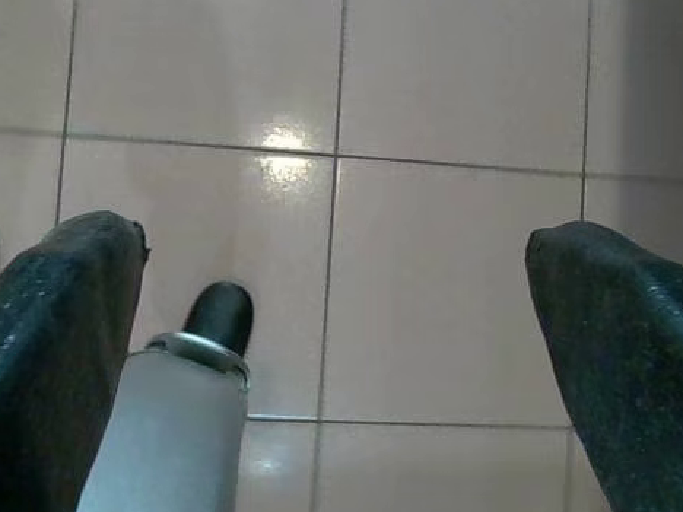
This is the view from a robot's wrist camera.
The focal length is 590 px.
If I'm looking through this camera, how far away is the spot at pixel <515, 126>? Tell me briefly.

Maybe 700 mm.

If I'm looking through this camera, how far away is the spot at pixel <536, 238>? Tell me briefly.

Maybe 100 mm.

If I'm looking through this camera, how far away is the spot at pixel <307, 356>? Tell me briefly.

Maybe 659 mm.

If I'm looking through this camera, how far away is the spot at pixel <9, 174>? Tell me briefly.

Maybe 613 mm.

If I'm looking through this camera, how far away is the spot at pixel <186, 183>? Tell me briefly.

Maybe 636 mm.

If I'm looking through this camera, how far away is the spot at pixel <324, 145>? Tell me briefly.

Maybe 665 mm.

